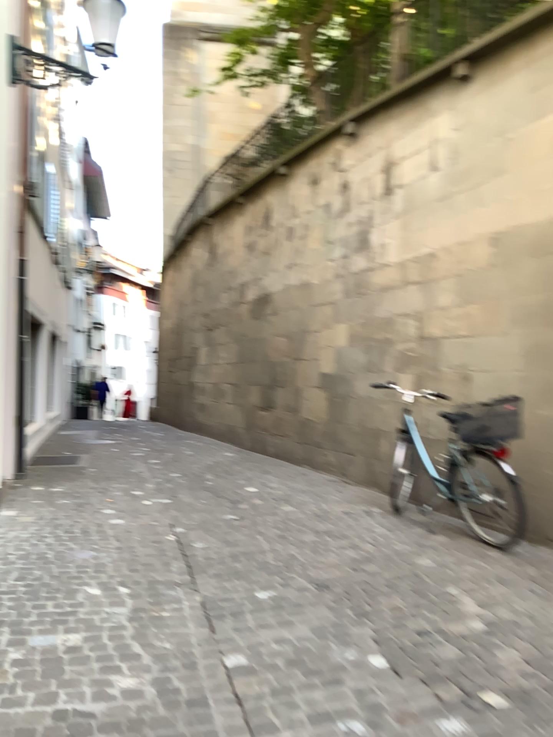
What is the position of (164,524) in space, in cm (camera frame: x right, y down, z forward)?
(-90, 132, 493)

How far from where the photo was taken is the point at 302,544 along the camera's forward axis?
4441mm

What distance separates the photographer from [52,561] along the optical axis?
12.7ft

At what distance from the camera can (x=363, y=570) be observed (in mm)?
3883

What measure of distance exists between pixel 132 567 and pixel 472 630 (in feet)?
6.82

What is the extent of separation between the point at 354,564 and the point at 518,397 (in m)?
1.77

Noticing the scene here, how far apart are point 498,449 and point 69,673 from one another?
10.0ft

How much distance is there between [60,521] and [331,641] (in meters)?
2.70

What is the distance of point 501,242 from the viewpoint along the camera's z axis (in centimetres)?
481

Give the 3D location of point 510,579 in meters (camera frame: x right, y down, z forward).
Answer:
(1.42, 1.33, 3.71)

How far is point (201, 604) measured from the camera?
11.0ft

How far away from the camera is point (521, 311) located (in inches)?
181

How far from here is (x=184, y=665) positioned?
8.71 ft

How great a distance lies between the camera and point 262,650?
9.23ft

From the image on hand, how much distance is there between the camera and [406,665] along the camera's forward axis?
266cm

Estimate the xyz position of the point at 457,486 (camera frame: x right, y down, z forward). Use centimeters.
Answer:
(138, 95, 461)
